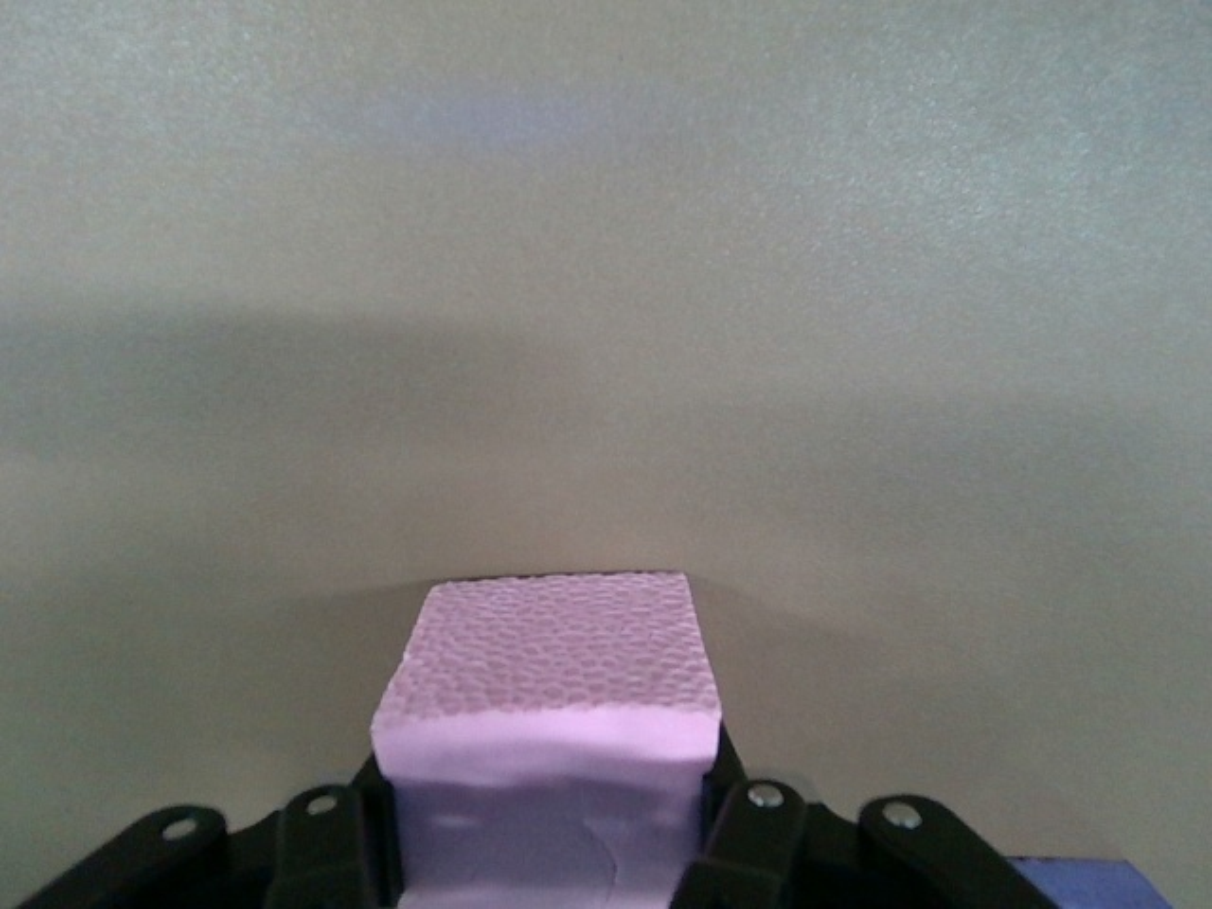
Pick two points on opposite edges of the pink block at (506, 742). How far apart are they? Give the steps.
Physical span: about 5.5 cm
Endpoints: (374, 745), (716, 738)
Span in pixels = sqrt((716 - 374)^2 + (745 - 738)^2) = 342 px
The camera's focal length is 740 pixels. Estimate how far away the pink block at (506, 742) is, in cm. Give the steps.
Depth = focal length * physical span / span in pixels = 740 * 5.5 / 342 = 11.9 cm
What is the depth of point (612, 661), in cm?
13.4
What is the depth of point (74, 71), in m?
0.15
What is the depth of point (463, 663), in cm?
13.4
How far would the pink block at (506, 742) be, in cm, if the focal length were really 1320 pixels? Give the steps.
Depth = focal length * physical span / span in pixels = 1320 * 5.5 / 342 = 21.2 cm
